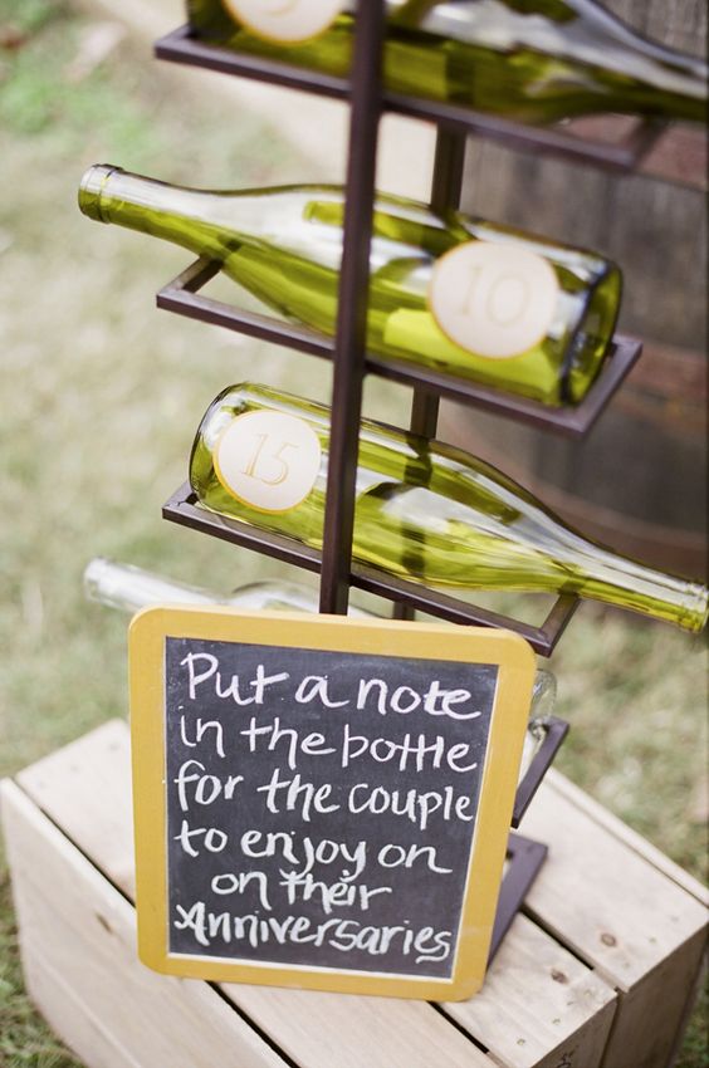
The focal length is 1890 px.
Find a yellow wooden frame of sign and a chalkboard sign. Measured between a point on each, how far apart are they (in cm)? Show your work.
Yellow wooden frame of sign: pixel (326, 641), depth ≈ 98.8 cm
Chalkboard sign: pixel (323, 797), depth ≈ 104.7 cm
Gap in the image plane ≈ 9.0 cm
Depth gap = 104.7 - 98.8 = 5.9 cm
Straight-line distance = sqrt(gap in the image plane^2 + depth gap^2) = sqrt(9.0^2 + 5.9^2) = 10.8 cm
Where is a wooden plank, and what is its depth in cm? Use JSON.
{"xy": [267, 1007], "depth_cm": 109.5}
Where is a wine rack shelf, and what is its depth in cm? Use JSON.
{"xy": [399, 368], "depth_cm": 93.2}
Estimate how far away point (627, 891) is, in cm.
118.0
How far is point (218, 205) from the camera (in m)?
0.987
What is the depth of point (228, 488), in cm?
100.6
